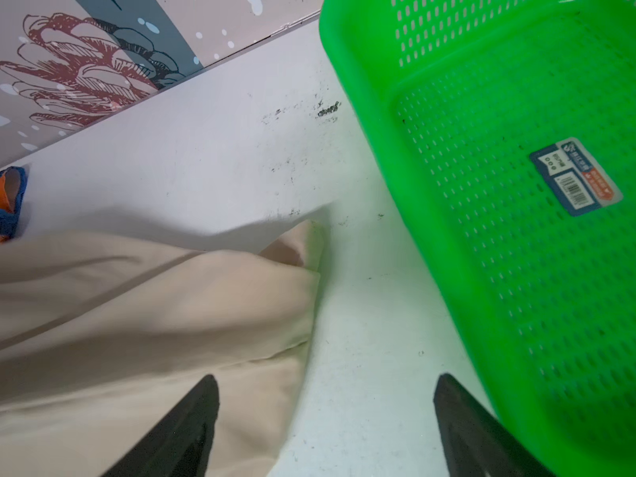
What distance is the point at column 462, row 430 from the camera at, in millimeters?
76 millimeters
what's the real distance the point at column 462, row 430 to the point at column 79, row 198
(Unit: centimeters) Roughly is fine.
49 centimeters
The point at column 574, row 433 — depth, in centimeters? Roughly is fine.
15 centimeters
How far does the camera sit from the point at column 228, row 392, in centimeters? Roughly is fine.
22 centimeters
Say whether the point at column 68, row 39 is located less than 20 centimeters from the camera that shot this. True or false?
False
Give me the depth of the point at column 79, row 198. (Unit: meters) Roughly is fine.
0.38 meters
